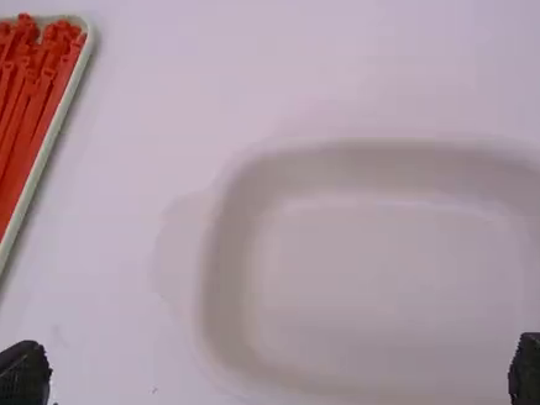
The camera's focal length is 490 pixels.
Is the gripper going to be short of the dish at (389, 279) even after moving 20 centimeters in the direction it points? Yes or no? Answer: No.
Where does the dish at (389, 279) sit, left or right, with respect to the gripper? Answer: Right.
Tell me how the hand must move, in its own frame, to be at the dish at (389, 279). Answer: Right: 5.9 centimeters, down: 8.8 centimeters and forward: 14.5 centimeters.
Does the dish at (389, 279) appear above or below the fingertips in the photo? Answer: Above.
